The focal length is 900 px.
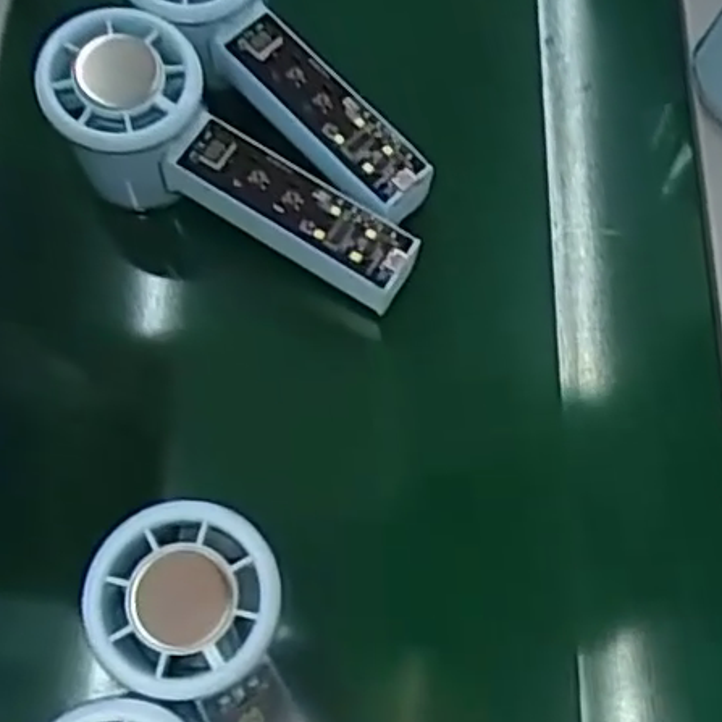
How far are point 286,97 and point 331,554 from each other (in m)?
0.424

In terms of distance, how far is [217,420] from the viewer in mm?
671

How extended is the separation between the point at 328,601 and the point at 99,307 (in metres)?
0.280

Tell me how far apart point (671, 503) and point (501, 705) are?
8.03 inches

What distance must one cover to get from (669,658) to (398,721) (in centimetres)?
21.3

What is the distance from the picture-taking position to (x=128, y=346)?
0.632 meters

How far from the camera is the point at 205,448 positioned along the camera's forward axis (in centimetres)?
67.3

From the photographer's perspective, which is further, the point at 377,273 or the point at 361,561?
the point at 361,561

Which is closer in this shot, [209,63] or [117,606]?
[117,606]

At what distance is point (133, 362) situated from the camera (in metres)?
0.636

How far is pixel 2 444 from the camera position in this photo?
17.61 inches

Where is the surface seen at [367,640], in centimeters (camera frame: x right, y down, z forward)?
(0.5, 21.6, 69.4)

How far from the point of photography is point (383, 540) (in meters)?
0.697

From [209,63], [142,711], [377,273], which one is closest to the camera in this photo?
[142,711]

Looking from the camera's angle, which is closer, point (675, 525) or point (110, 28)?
point (110, 28)

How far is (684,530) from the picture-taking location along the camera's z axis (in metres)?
0.659

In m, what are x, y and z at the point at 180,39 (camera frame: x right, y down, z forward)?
(-0.067, -0.120, 0.340)

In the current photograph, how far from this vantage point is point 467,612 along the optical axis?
0.695 meters

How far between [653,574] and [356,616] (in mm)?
230

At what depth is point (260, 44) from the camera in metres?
0.354

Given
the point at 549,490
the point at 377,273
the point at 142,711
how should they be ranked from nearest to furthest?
1. the point at 142,711
2. the point at 377,273
3. the point at 549,490

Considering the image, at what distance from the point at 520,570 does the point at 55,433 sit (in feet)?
1.246

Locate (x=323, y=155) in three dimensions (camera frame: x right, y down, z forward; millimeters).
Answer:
(-14, -80, 355)
